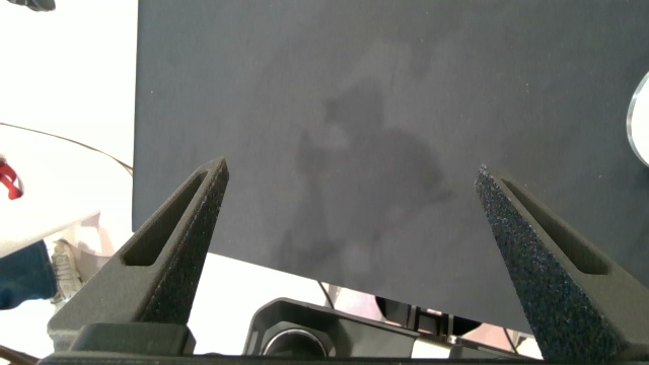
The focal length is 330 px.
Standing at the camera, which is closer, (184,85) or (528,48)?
(528,48)

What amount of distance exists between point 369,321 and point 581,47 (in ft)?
1.339

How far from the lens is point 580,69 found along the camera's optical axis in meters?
0.317

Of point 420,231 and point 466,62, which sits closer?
point 466,62

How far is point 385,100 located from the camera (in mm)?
345

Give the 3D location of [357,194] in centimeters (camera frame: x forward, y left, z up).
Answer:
(37.6, -3.8, -1.4)

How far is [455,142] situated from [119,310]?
342mm

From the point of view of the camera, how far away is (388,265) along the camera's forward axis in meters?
0.395

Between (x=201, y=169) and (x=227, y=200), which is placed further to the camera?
(x=227, y=200)

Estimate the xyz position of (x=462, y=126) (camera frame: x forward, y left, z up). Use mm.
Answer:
(343, -145, 58)

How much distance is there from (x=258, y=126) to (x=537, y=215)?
310 millimetres

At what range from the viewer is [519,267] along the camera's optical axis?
0.096 metres

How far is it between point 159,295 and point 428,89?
0.325 m

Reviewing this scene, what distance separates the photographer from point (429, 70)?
0.332m

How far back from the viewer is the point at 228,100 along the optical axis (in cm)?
36.3

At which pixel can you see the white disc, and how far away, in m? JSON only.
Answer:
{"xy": [641, 121], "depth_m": 0.318}

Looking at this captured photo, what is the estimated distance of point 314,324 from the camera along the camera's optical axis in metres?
0.462

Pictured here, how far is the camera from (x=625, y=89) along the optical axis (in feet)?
1.040
